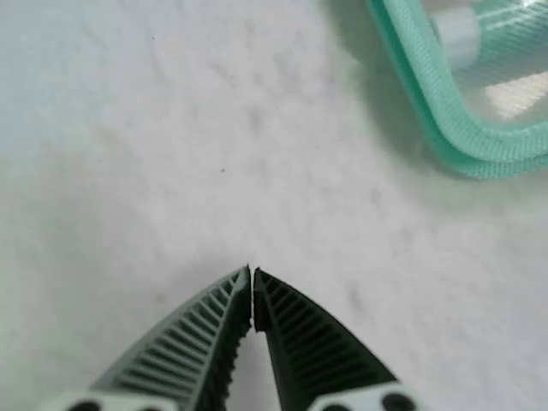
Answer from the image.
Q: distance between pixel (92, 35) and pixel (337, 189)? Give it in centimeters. 14.3 cm
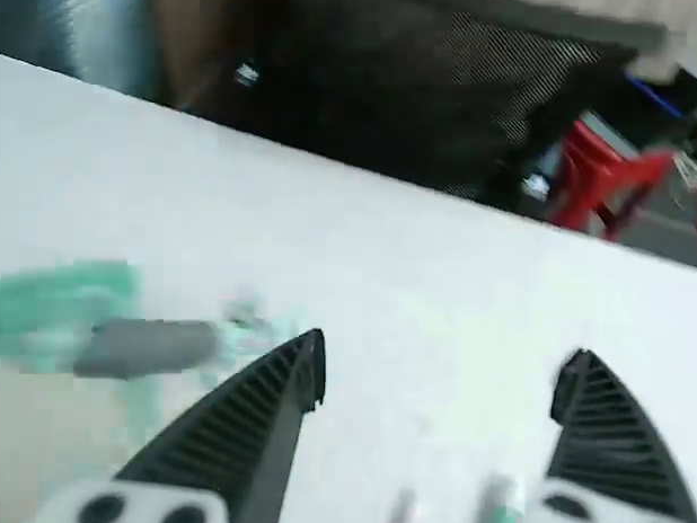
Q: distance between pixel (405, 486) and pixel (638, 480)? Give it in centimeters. 26.9 cm
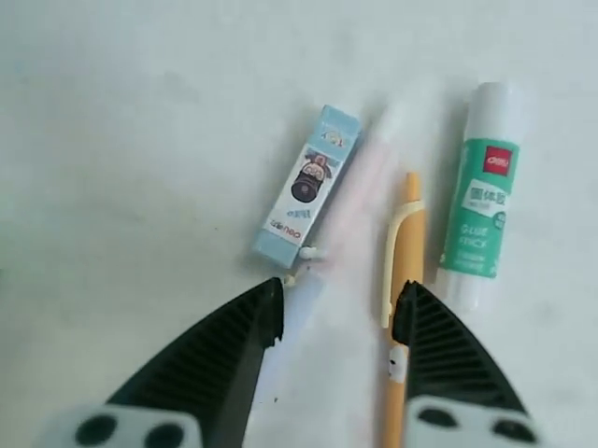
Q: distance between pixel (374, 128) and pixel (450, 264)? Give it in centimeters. 5.8 cm
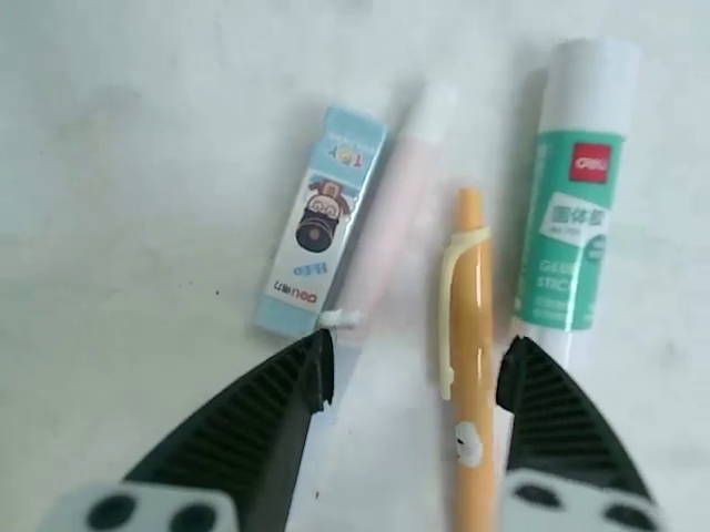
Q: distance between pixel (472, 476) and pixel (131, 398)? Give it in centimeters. 10.4 cm
